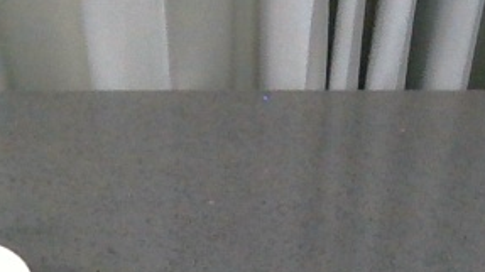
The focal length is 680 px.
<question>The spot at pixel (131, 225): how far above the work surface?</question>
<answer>0.0 cm.</answer>
